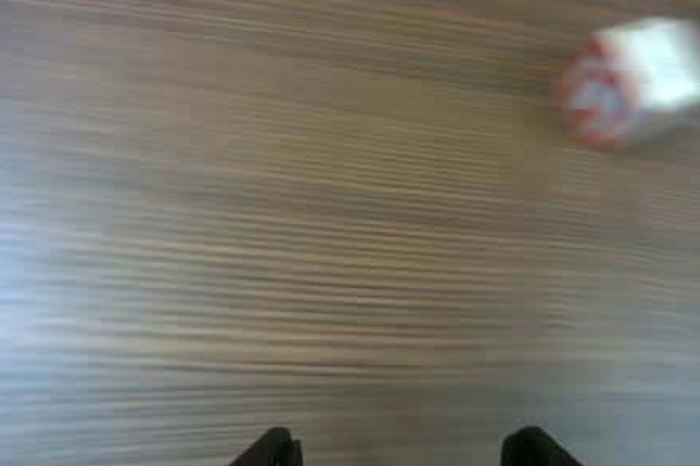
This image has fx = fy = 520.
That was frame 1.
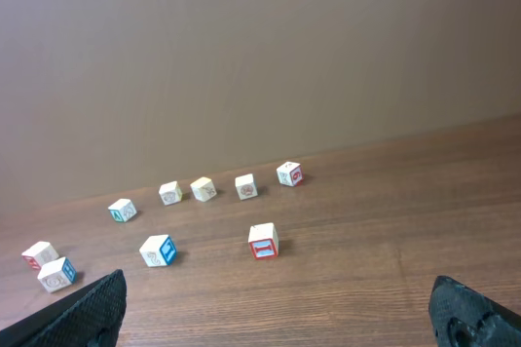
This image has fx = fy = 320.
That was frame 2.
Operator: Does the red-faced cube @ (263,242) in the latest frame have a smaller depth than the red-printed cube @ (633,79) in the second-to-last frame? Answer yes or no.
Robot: No
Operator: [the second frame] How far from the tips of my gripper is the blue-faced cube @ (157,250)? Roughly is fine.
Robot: 36 cm
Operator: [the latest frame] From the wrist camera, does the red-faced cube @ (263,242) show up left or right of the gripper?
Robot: Left
